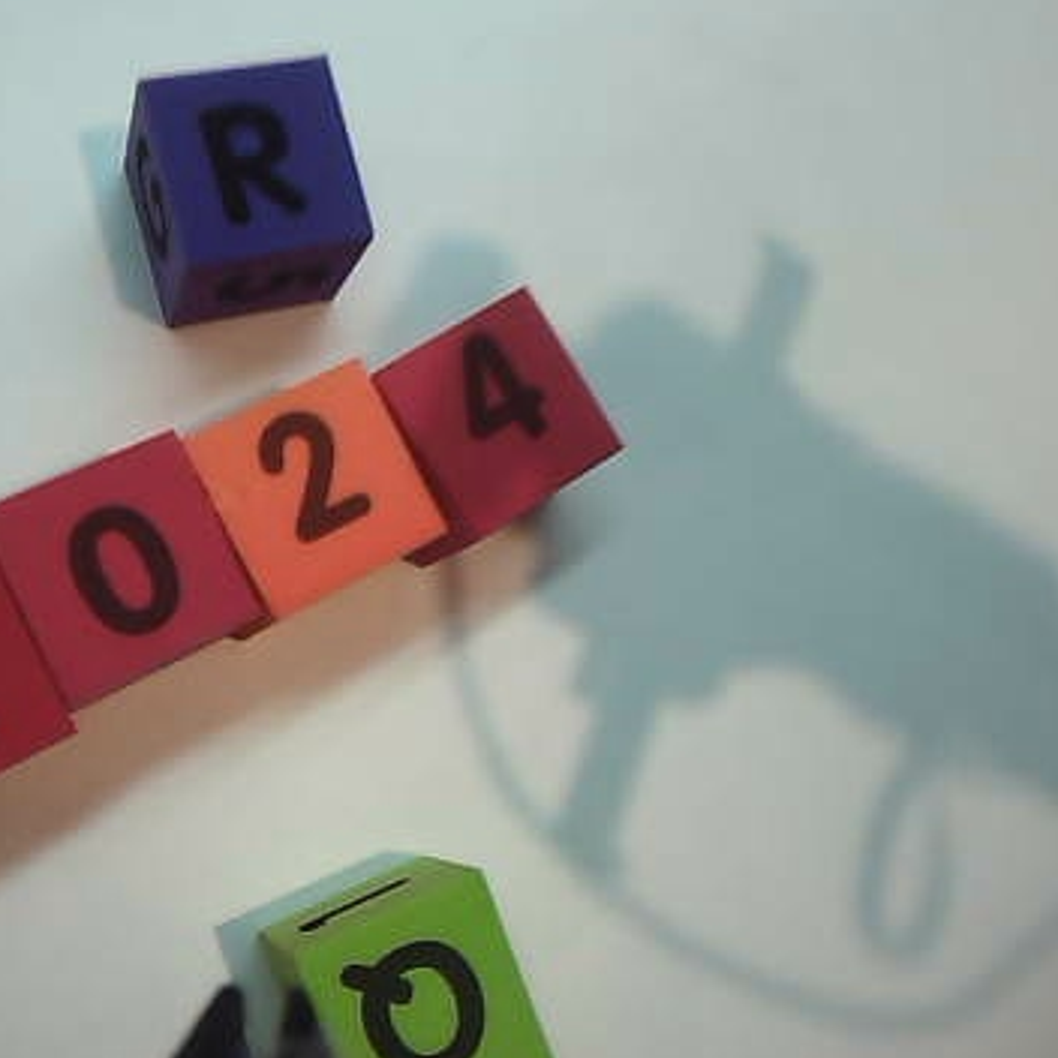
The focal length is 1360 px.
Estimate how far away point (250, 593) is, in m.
0.328
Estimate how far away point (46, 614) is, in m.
0.314
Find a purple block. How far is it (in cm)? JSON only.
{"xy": [241, 175], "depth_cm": 34.6}
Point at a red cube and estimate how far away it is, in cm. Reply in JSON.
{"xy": [491, 401], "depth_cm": 35.4}
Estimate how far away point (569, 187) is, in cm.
42.8
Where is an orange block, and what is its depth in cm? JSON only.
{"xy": [311, 476], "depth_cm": 33.7}
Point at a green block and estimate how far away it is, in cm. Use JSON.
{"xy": [404, 966], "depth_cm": 32.2}
